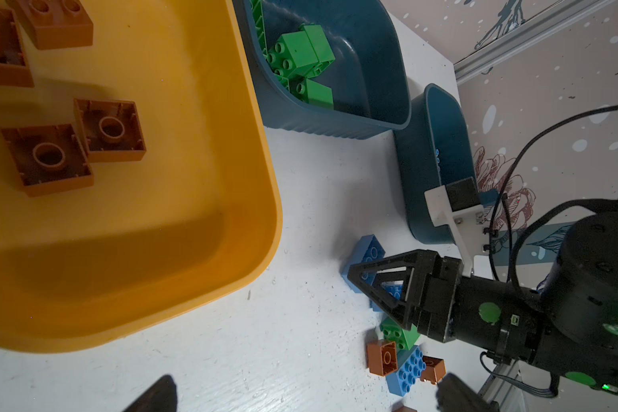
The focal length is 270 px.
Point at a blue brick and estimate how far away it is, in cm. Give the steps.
Position in the image: (400, 381)
Edge pixels: (395, 394), (418, 345)
Size in the image = sqrt((418 - 395)^2 + (394 - 345)^2) = 54 px
Physical size ≈ 6.9 cm
Distance from the camera = focal length * physical size / size in the image = 270 * 6.9 / 54 = 34.5 cm
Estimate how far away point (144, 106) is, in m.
0.204
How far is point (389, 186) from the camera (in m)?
0.421
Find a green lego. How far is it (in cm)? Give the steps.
Position in the image: (392, 334)
Edge pixels: (380, 329), (416, 340)
Size in the image = sqrt((416 - 380)^2 + (340 - 329)^2) = 38 px
Physical size ≈ 4.6 cm
Distance from the camera = focal length * physical size / size in the image = 270 * 4.6 / 38 = 32.7 cm
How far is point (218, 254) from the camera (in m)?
0.221
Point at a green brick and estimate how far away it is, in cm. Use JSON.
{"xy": [291, 57], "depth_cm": 26.9}
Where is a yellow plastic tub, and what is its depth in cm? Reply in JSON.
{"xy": [54, 273], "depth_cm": 15.9}
